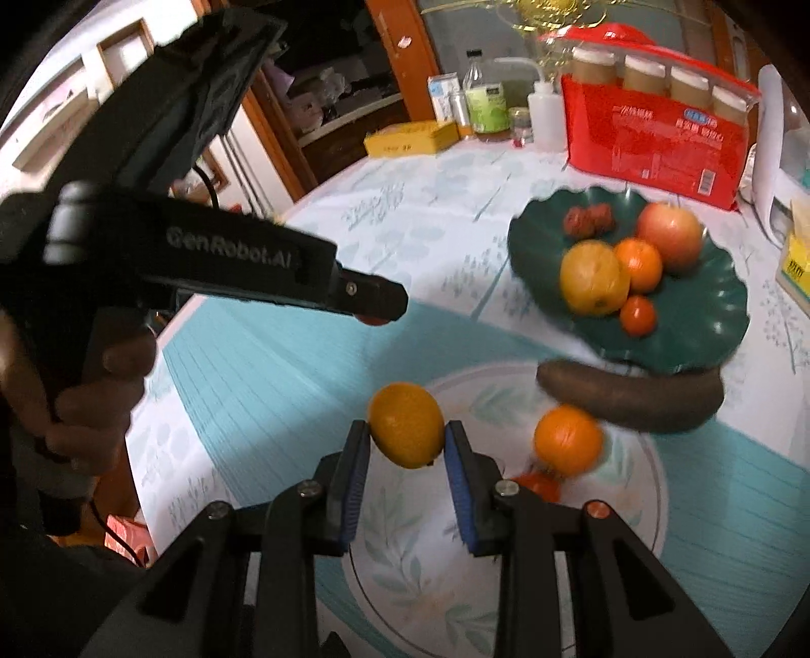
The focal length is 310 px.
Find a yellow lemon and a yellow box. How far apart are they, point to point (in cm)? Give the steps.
Yellow lemon: at (406, 421), depth ≈ 11.6 cm
Yellow box: at (417, 138), depth ≈ 49.1 cm
Gap across the image ≈ 42.8 cm
Depth gap = 49.1 - 11.6 = 37.5 cm
Straight-line distance = √(gap across the image² + depth gap²) = √(42.8² + 37.5²) = 56.9 cm
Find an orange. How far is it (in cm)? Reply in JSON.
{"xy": [569, 437], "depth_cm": 13.4}
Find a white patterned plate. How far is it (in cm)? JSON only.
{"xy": [411, 574], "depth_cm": 14.1}
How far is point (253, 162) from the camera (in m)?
1.13
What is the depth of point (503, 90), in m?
0.41
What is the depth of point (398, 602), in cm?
13.2
